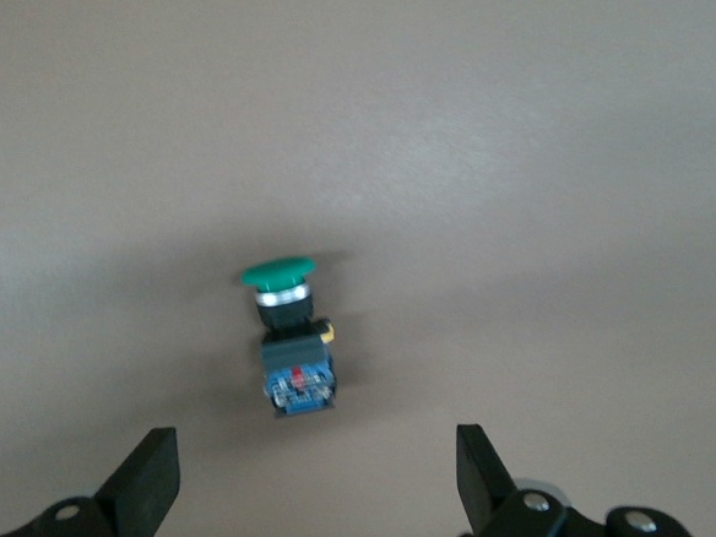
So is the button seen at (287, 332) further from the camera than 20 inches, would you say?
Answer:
No.
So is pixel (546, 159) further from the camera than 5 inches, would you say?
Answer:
Yes.
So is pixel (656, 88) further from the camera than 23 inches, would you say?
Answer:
No.
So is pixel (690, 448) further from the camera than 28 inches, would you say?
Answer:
No.
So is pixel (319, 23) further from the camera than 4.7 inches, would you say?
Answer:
Yes.
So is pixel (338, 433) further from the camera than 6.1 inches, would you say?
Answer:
Yes.
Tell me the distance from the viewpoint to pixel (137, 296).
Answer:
10.3 inches.
